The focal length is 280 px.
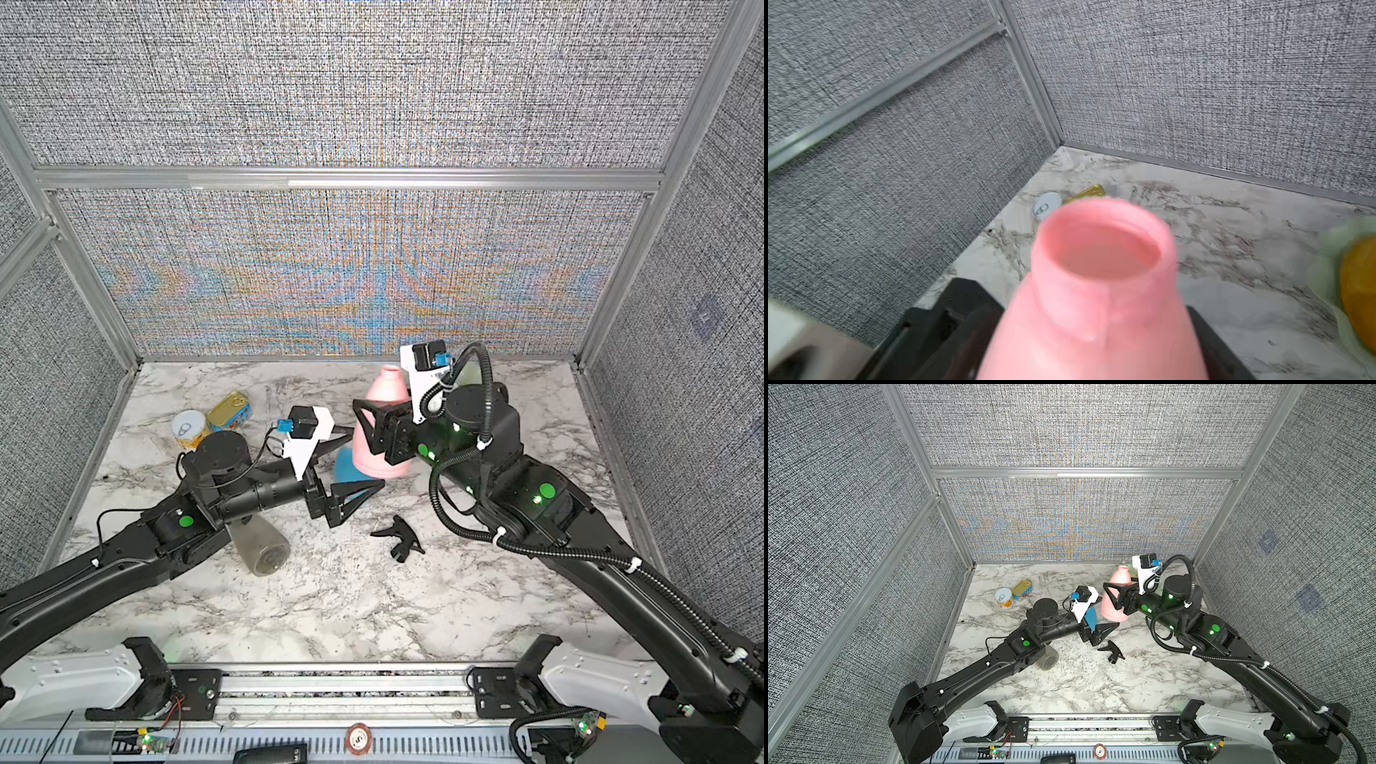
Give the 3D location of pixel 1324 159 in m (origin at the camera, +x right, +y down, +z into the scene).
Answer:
(0.464, -0.054, 0.479)

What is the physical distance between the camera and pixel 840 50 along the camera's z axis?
1.767 feet

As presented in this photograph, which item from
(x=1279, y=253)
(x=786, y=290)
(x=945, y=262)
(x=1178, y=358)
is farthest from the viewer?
(x=945, y=262)

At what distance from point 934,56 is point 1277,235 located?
0.795 meters

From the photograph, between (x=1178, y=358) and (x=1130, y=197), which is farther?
(x=1130, y=197)

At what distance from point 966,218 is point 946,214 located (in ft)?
0.205

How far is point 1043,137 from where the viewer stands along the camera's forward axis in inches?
37.51

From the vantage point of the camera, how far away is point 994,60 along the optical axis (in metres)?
0.764

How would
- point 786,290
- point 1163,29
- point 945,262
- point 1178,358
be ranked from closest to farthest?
point 1178,358 → point 1163,29 → point 786,290 → point 945,262

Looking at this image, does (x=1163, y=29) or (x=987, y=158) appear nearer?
(x=1163, y=29)

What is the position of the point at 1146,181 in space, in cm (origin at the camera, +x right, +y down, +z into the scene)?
(18.9, -2.2, 68.7)

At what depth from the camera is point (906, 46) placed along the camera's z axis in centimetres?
61.0

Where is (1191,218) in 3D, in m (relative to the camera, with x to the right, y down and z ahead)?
(0.251, 0.055, 0.570)

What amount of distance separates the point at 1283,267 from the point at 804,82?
0.890 metres

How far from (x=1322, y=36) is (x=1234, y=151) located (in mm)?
253

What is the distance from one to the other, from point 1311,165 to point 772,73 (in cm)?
98.0

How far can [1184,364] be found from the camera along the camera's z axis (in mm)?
74

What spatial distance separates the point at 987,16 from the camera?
0.719 metres

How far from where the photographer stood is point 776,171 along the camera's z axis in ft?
1.715

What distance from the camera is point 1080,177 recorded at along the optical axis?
0.790m

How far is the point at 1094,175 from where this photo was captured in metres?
0.770

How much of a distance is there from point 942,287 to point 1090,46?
2.105 ft

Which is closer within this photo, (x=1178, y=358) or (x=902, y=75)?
(x=1178, y=358)
